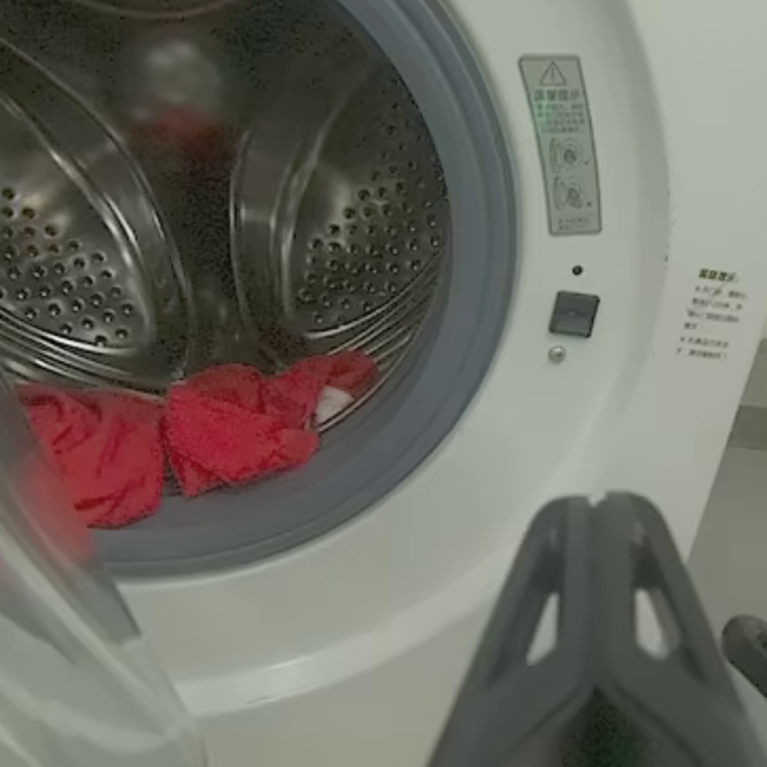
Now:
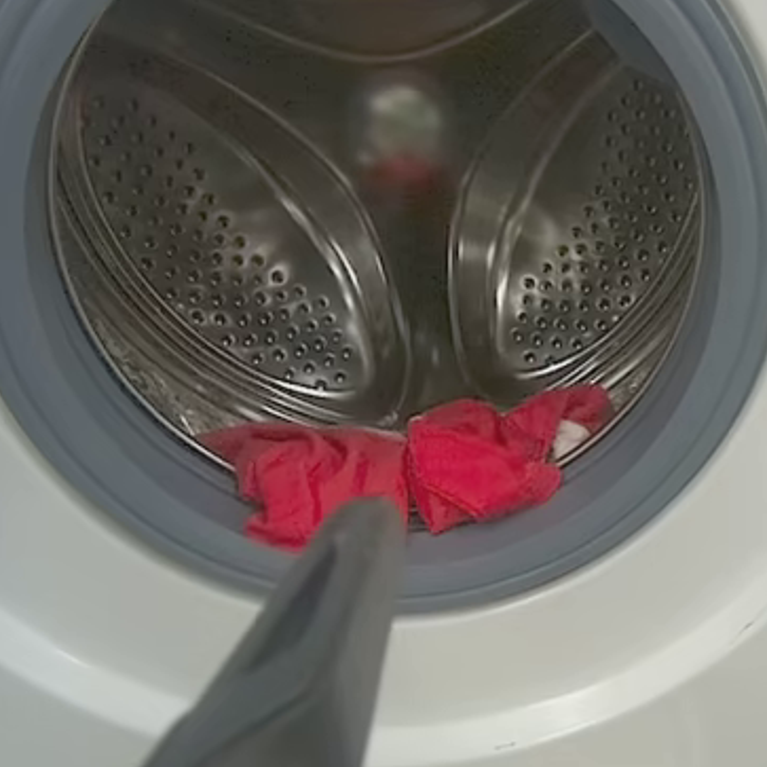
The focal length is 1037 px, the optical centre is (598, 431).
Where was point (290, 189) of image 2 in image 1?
[59, 142]
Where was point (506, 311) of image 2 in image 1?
[292, 272]
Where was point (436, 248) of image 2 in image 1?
[216, 207]
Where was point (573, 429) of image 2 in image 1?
[337, 395]
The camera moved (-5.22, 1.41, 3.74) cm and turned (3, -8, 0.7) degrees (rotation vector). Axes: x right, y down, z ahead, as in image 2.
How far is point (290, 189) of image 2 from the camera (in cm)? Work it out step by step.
In image 1: (59, 142)
Lens distortion: too large to triangulate
Depth ≈ 74.7 cm
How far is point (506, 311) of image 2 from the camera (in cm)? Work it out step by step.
In image 1: (292, 272)
Lens distortion: small
Without the rotation = (292, 272) rotated by (-3, 8, -0.7) degrees = (444, 334)
Parallax in x = 444 - 506 = -62 px
Pixels from centre = 444 - 598 = -154 px
Depth = (focal length · move right - pixels from centre · move ahead) / parallax = (1037 · (-5.22) - (-154) · 3.74) / (-62) = (-5413.14 - (-575.96)) / (-62) = -4837.18 / (-62) = 78.0 cm
